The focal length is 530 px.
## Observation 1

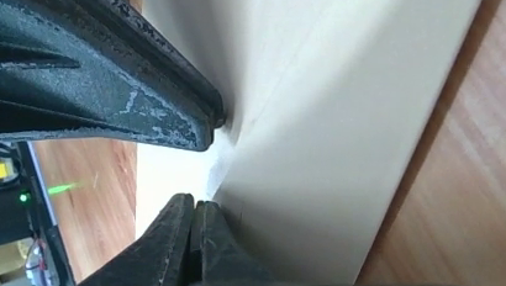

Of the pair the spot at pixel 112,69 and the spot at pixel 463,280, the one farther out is the spot at pixel 112,69.
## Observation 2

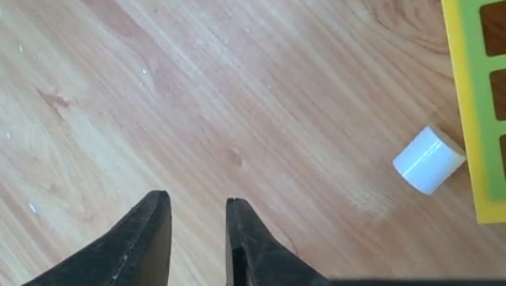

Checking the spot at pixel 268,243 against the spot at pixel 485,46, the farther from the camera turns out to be the spot at pixel 485,46.
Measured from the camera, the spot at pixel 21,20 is 29cm away.
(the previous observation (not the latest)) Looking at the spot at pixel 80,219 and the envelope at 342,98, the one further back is the spot at pixel 80,219.
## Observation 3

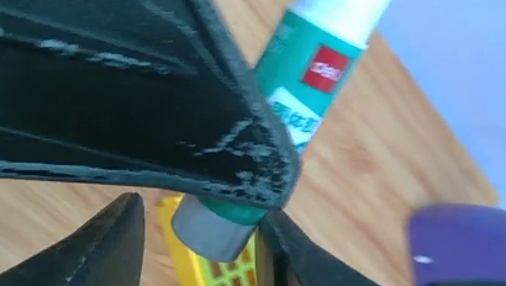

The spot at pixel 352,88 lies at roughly 56cm from the camera.
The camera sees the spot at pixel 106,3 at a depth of 9cm.
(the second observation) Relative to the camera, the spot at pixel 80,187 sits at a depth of 30cm.
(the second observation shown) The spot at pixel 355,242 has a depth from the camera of 25cm.
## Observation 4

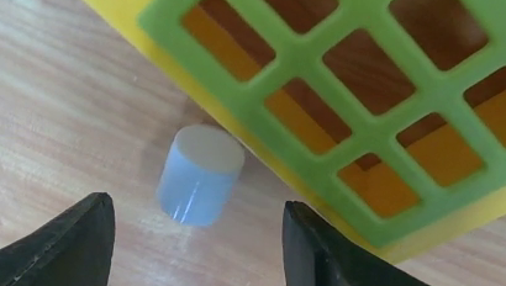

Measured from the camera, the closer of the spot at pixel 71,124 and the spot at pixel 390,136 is the spot at pixel 390,136.
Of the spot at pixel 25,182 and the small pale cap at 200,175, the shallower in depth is the small pale cap at 200,175.
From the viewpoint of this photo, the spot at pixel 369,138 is 11cm away.
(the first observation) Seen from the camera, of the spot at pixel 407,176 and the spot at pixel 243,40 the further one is the spot at pixel 243,40.
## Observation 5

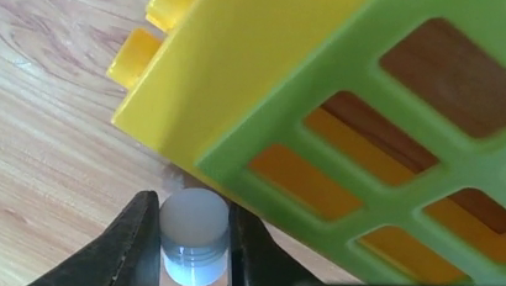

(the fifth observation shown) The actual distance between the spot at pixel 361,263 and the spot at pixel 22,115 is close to 11cm.
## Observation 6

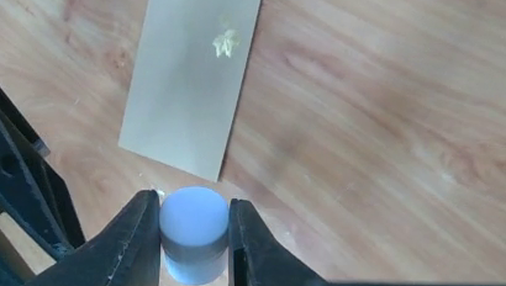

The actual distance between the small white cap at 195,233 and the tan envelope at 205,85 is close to 28cm.
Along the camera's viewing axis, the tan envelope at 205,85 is 40cm out.
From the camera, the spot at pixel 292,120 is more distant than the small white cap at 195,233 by 23cm.
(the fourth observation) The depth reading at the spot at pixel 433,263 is 17cm.
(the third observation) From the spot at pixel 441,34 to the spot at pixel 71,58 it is 54cm.
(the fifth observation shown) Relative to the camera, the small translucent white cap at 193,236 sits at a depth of 14cm.
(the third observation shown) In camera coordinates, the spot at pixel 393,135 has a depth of 59cm.
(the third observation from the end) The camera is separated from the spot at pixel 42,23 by 14cm.
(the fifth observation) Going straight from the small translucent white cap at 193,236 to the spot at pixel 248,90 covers 8cm.
